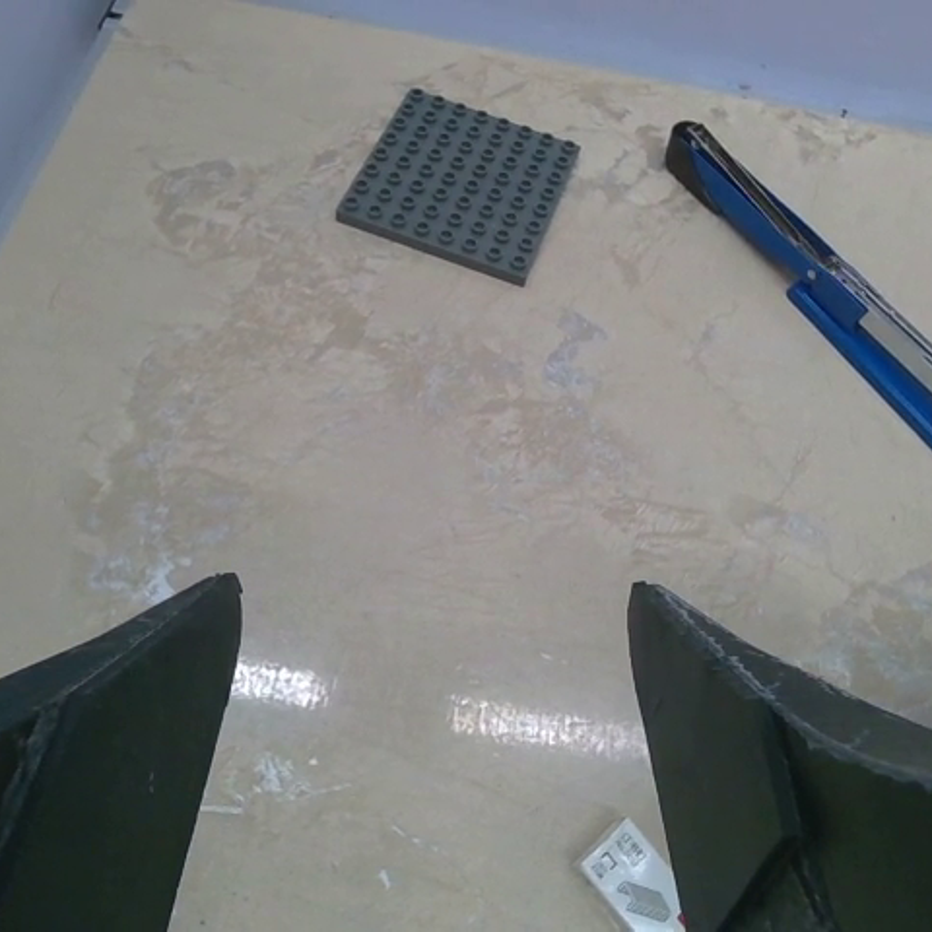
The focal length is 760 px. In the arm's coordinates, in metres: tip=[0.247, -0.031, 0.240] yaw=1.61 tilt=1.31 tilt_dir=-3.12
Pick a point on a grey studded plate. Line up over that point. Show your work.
Grey studded plate: pixel (457, 183)
Going straight down, the gripper lands at: (409, 745)
Offset right in the image ≈ 0.018 m
Offset up in the image ≈ 0.348 m
Image right, in the arm's axes = (cos(yaw), sin(yaw)) = (cos(1.61), sin(1.61)) = (-0.039, 0.999)
Image up, in the arm's axes = (-sin(yaw), cos(yaw)) = (-0.999, -0.039)
Move = offset right × image right + offset up × image up = 0.018 × (-0.039, 0.999) + 0.348 × (-0.999, -0.039) = (-0.348, 0.004) m
Goal = tip + move = (0.247, -0.031) + (-0.348, 0.004) = (-0.101, -0.027) m
Distance to move = √((-0.348)² + 0.004²) = 0.348 m
Lined up before moving (within 0.02 m)? 0.348 ≥ 0.02, so no
